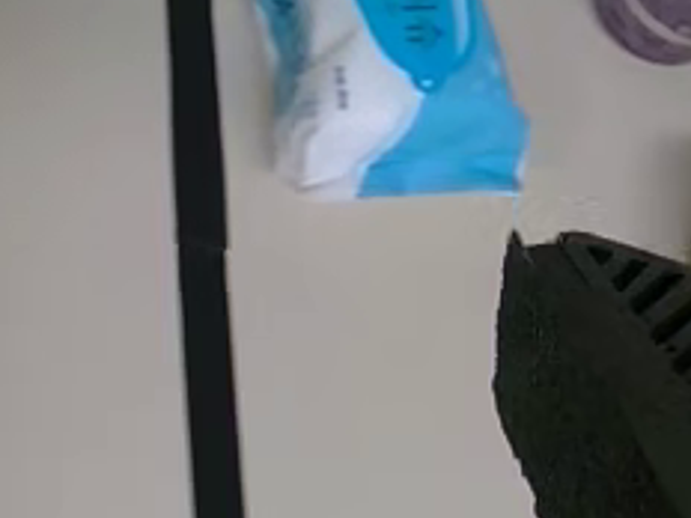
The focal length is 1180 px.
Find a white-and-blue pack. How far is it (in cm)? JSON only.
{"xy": [394, 105], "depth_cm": 39.5}
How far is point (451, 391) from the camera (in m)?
0.419
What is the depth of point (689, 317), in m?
0.099
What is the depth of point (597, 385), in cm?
9.2
